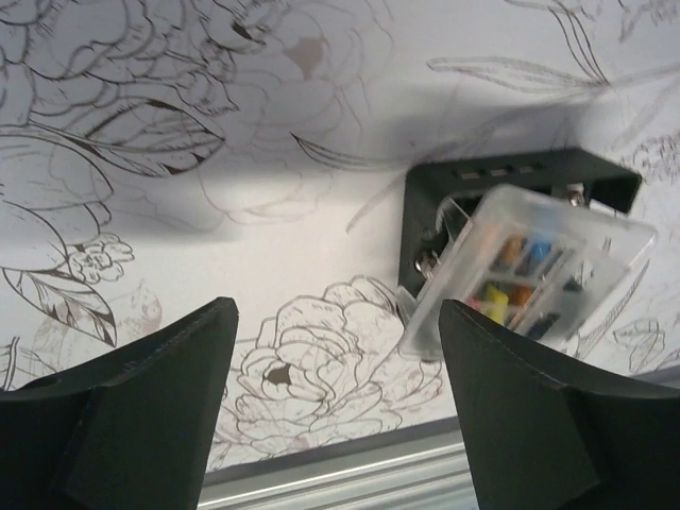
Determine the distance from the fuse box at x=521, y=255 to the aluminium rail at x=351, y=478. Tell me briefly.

About 215 millimeters apart.

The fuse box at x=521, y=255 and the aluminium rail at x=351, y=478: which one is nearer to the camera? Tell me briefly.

The fuse box is in front.

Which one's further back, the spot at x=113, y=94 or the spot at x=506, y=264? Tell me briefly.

the spot at x=506, y=264

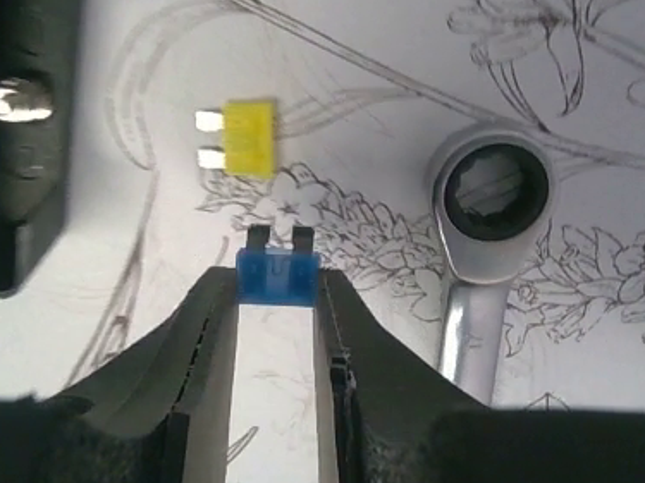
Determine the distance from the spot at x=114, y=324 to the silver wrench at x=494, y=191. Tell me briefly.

About 112 millimeters apart.

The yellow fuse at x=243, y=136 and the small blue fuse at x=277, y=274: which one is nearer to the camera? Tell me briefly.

The small blue fuse is in front.

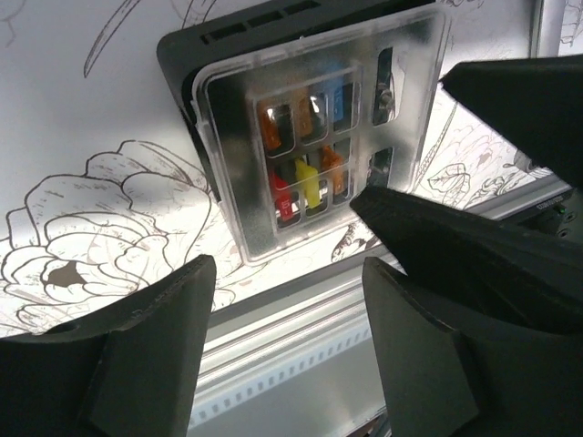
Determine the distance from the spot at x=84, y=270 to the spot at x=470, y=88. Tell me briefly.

About 188 millimeters apart.

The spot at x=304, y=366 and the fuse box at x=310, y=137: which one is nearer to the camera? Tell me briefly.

The fuse box at x=310, y=137 is in front.

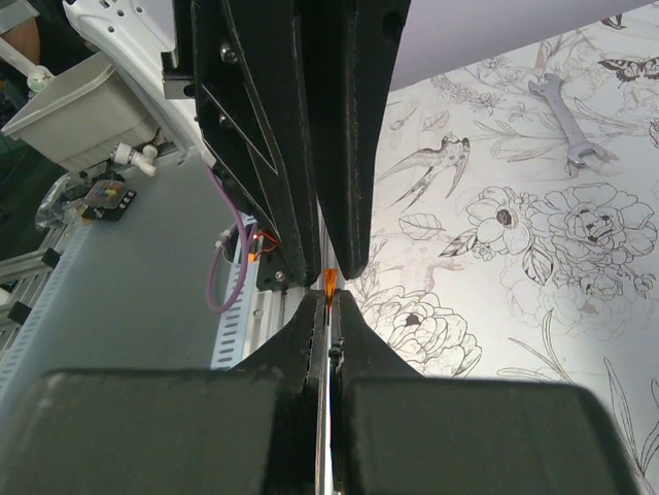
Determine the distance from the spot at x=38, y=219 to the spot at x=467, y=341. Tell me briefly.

About 848 millimeters apart.

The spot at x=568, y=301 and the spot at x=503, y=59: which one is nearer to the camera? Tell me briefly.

The spot at x=568, y=301 is in front.

